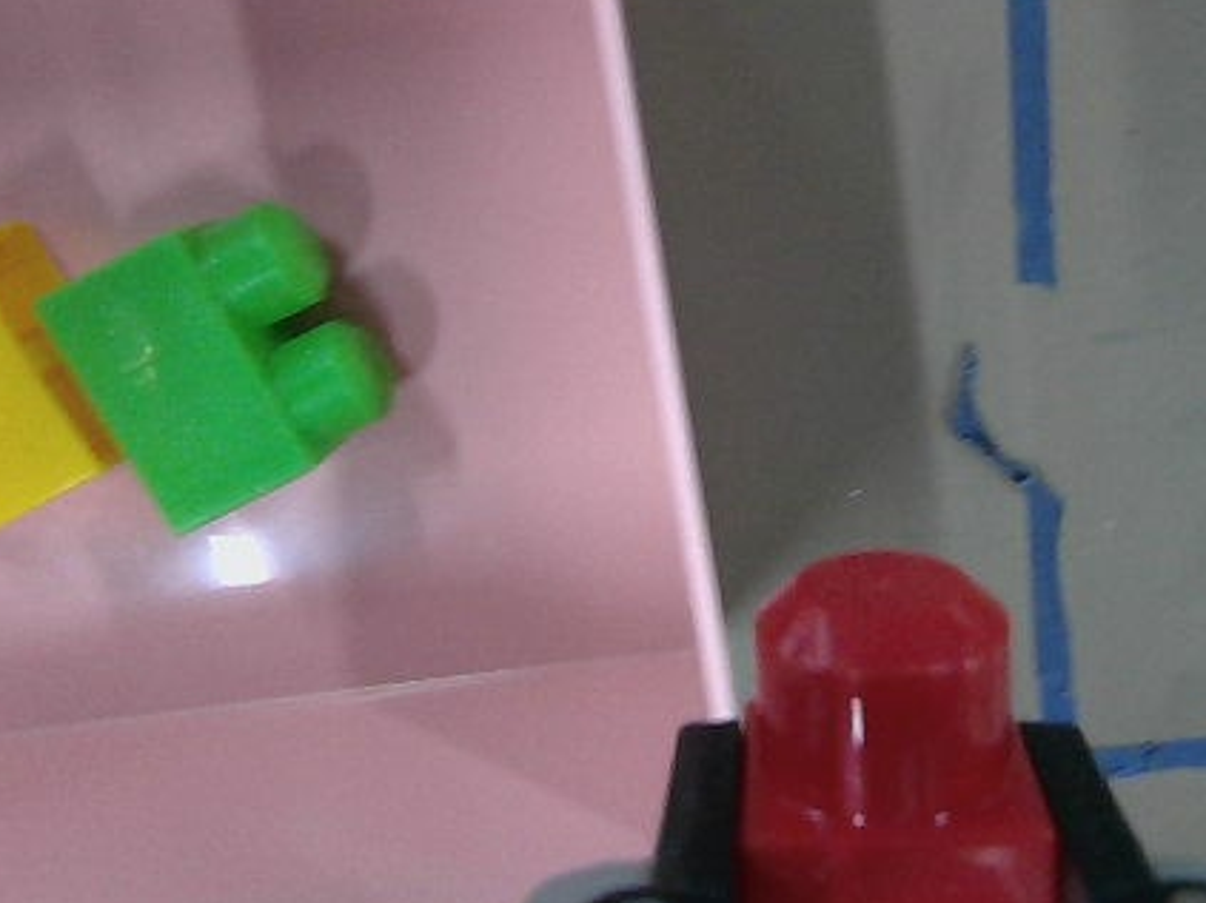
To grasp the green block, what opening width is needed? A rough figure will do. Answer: around 2 inches
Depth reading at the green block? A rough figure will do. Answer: around 12 inches
